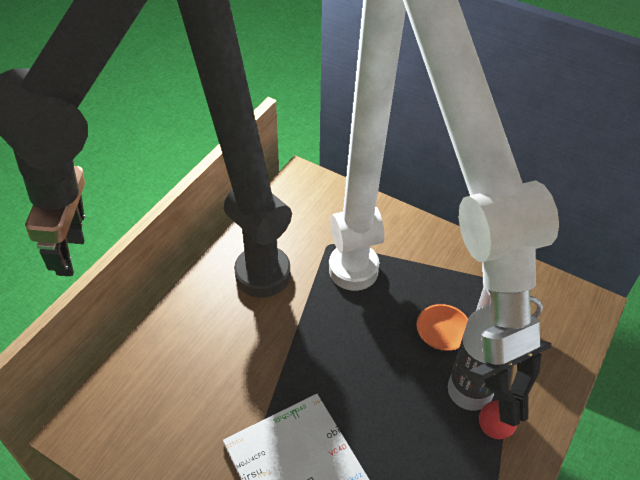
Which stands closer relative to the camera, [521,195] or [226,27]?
[521,195]

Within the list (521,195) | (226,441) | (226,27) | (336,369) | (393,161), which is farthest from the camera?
(393,161)

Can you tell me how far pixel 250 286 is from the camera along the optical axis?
1.28 meters

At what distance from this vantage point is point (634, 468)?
1.72 metres

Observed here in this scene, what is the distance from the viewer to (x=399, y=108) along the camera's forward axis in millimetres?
1476

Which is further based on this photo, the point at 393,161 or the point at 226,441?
the point at 393,161

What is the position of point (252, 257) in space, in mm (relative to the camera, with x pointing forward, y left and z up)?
(1251, 120, -31)

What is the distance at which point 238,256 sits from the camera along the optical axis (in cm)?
132.7

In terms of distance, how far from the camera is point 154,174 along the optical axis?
2359 mm

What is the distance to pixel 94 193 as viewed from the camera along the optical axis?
2.30 meters

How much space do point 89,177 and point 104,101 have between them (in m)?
0.40

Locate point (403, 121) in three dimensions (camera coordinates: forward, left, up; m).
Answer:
(1.494, -0.177, 0.251)

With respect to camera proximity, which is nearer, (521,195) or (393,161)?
(521,195)

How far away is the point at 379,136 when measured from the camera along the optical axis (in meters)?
1.03

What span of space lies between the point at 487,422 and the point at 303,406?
0.960 feet

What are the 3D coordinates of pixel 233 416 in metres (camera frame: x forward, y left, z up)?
(1.152, 0.141, -0.288)

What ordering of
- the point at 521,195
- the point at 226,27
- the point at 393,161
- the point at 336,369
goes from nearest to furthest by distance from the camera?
the point at 521,195 → the point at 226,27 → the point at 336,369 → the point at 393,161

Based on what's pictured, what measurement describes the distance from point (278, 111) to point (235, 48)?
5.554 ft

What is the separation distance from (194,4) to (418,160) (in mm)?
815

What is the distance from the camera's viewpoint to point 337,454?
109.6 centimetres

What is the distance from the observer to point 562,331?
1266 mm

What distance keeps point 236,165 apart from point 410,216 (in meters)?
0.50

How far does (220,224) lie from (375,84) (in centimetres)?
64.3
